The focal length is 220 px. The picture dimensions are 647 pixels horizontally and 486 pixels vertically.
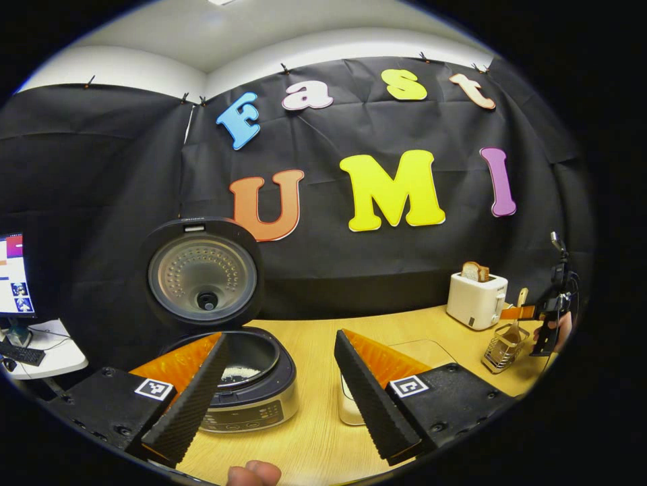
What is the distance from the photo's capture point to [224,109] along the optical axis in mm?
817

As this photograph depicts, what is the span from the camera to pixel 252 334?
0.330m

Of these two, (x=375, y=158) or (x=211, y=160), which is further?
(x=211, y=160)

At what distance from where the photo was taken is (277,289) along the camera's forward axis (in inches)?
28.87

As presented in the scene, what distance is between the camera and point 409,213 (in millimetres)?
638

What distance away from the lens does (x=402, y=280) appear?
2.203 ft

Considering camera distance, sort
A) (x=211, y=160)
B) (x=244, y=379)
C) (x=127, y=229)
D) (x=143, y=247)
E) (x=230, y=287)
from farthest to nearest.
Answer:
(x=211, y=160), (x=127, y=229), (x=230, y=287), (x=143, y=247), (x=244, y=379)

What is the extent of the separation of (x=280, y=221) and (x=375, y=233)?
33.2 cm

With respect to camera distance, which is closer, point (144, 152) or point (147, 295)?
point (147, 295)

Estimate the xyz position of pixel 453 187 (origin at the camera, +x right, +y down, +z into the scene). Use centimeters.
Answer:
(43.6, -20.2, 58.8)

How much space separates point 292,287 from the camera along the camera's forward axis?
725mm

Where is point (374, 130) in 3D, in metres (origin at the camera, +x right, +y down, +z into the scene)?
(0.196, -0.438, 0.638)

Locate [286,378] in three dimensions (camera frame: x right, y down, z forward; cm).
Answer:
(-3.8, 19.2, 21.4)

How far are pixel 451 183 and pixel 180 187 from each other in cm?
111.7

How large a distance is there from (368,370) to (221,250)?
0.297m

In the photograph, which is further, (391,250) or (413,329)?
(391,250)

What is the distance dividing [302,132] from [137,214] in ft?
2.563

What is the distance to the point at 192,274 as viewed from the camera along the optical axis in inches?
12.14

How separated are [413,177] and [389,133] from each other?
19.2cm

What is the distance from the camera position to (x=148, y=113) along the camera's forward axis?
1.885 ft

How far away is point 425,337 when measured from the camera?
1.606 ft

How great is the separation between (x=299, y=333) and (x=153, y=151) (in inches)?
42.41

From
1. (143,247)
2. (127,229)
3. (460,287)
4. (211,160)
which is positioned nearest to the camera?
(143,247)
